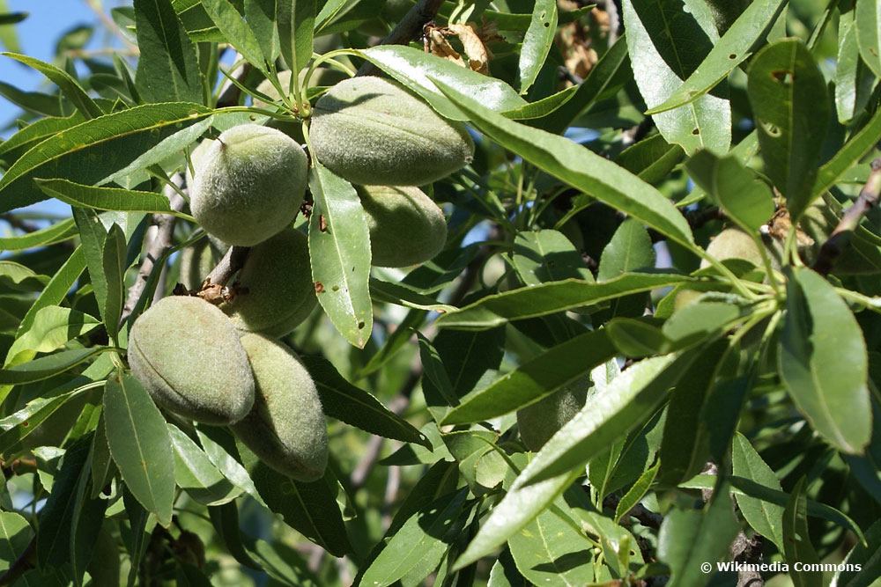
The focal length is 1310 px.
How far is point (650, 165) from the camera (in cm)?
41.5
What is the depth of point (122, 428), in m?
0.330
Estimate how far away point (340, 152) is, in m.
0.342
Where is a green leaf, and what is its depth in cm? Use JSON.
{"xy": [577, 168], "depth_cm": 27.8}
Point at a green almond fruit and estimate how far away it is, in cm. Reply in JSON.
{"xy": [385, 135], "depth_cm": 33.5}
